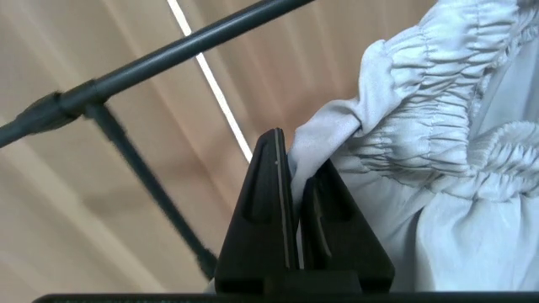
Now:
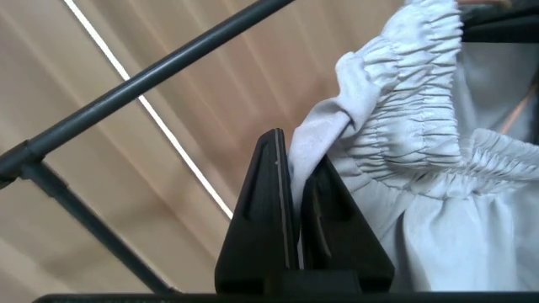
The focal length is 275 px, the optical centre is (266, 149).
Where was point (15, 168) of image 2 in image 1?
[80, 106]
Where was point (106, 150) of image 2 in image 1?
[156, 101]
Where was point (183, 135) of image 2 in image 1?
[232, 97]
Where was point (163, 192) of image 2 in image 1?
[204, 152]
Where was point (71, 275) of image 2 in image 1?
[108, 215]
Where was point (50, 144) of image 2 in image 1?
[113, 87]
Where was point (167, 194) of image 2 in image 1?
[207, 155]
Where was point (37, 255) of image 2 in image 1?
[81, 191]
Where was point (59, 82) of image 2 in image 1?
[121, 24]
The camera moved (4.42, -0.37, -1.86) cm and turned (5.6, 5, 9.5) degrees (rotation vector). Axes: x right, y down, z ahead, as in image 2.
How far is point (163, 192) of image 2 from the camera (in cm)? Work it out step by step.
Same point in image 1: (204, 152)
Lens distortion: small
With the camera's turn undone = (204, 152) rotated by (-5.6, -5, -9.5) degrees = (181, 192)
Shift in x = 181 − 163 = 18 px
Pixels from centre = 181 − 266 = -85 px
Depth = (focal length × move right − pixels from centre × move ahead) ÷ shift = (275 × 4.42 − (-85) × (-1.86)) ÷ 18 = (1215.5 − 158.1) ÷ 18 = 1057.4 ÷ 18 = 58.7 cm
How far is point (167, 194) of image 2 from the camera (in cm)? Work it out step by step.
Same point in image 1: (207, 155)
Lens distortion: small
With the camera's turn undone = (207, 155) rotated by (-5.6, -5, -9.5) degrees = (185, 194)
Shift in x = 185 − 167 = 18 px
Pixels from centre = 185 − 266 = -81 px
Depth = (focal length × move right − pixels from centre × move ahead) ÷ shift = (275 × 4.42 − (-81) × (-1.86)) ÷ 18 = (1215.5 − 150.66) ÷ 18 = 1064.84 ÷ 18 = 59.2 cm
